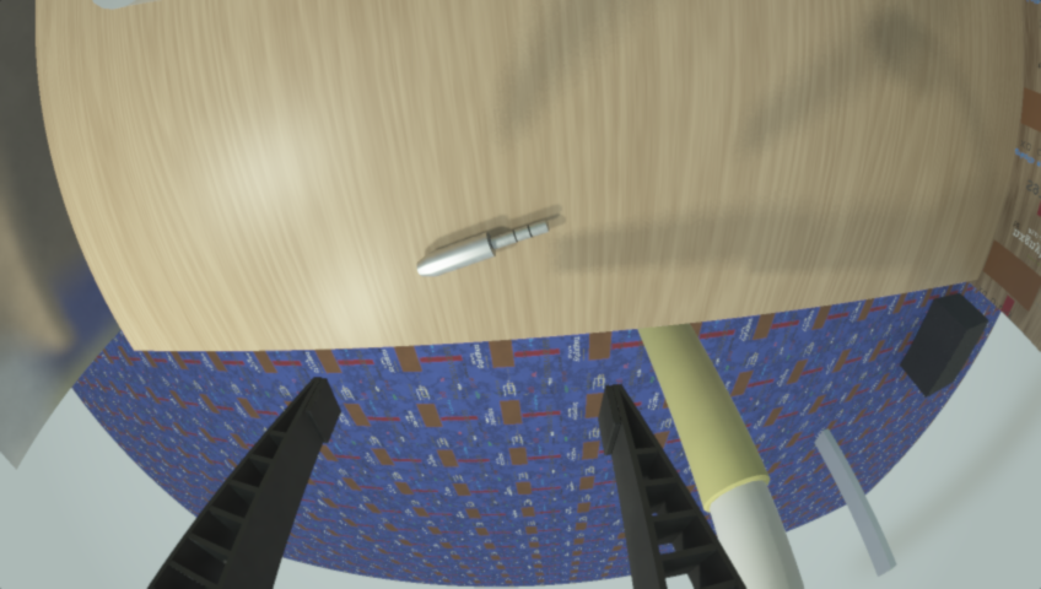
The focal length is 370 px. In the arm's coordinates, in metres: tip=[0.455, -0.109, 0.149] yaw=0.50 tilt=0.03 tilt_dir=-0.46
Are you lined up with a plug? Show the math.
Plug: pixel (474, 249)
Going straight down, the gripper lands at: (479, 269)
Error right in the picture ≈ 0.000 m
Error up in the picture ≈ 0.018 m
Picture right, in the arm's axes = (cos(yaw), sin(yaw)) = (cos(0.50), sin(0.50)) = (0.878, 0.479)
Picture up, in the arm's axes = (-sin(yaw), cos(yaw)) = (-0.479, 0.878)
Move = error right × picture right + error up × picture up = 0.000 × (0.878, 0.479) + 0.018 × (-0.479, 0.878) = (-0.009, 0.016) m
Goal = tip + move = (0.455, -0.109) + (-0.009, 0.016) = (0.446, -0.093) m
Distance to move = √((-0.009)² + 0.016²) = 0.018 m
Lined up (within 0.02 m)? 0.018 < 0.02, so yes
